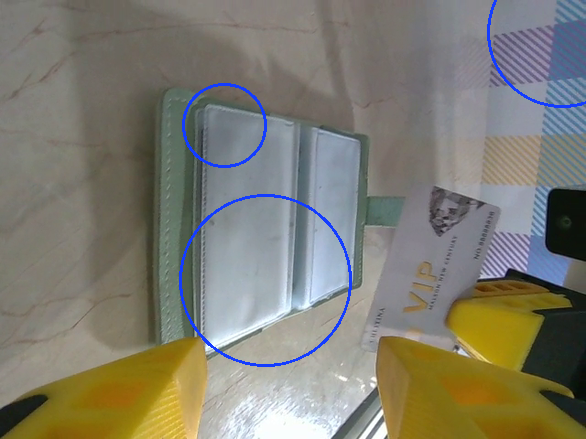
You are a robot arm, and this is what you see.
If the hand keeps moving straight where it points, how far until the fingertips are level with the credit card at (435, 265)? Something like 8 cm.
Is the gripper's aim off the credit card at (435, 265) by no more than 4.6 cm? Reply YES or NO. NO
